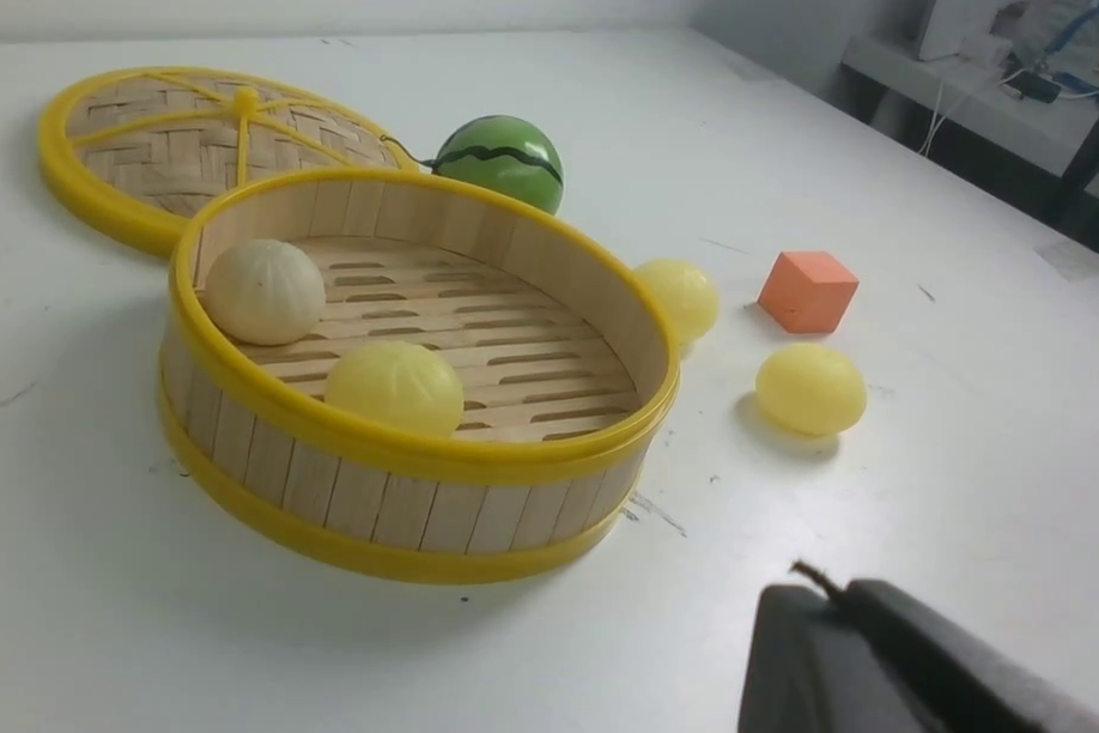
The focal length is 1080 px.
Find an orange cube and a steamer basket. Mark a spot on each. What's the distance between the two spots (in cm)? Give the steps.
Orange cube: at (812, 285), depth ≈ 60.5 cm
Steamer basket: at (461, 273), depth ≈ 53.6 cm
Gap in the image plane ≈ 19.9 cm
Depth gap = 60.5 − 53.6 = 6.9 cm
Total distance = √(gap in the image plane² + depth gap²) = √(19.9² + 6.9²) = 21.1 cm
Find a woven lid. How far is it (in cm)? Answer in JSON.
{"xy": [157, 135], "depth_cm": 57.8}
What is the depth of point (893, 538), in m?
0.491
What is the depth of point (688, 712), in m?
0.384
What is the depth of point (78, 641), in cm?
35.5
